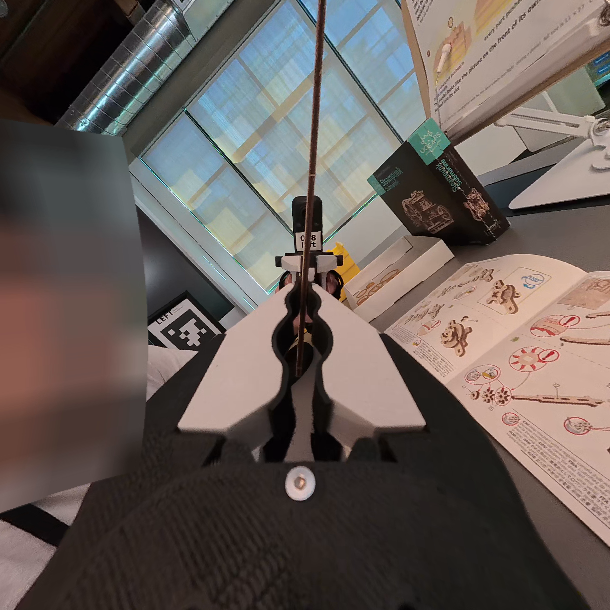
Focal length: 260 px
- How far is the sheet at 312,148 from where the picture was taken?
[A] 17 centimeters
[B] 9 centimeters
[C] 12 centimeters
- [C] 12 centimeters
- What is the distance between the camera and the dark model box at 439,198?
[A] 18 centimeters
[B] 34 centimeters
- [B] 34 centimeters
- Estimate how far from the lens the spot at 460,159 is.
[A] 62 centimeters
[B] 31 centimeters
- [B] 31 centimeters
